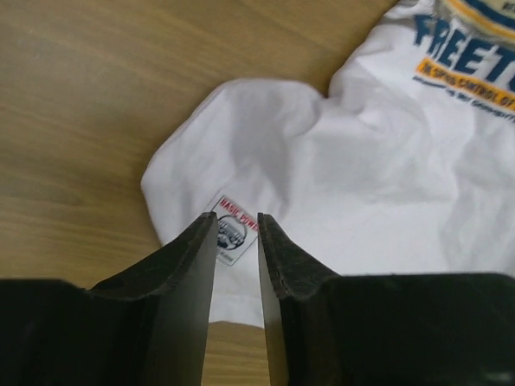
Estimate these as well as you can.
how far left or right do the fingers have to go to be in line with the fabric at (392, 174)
0.115 meters right
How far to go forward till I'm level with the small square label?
0.038 meters
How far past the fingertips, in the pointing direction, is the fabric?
0.085 meters
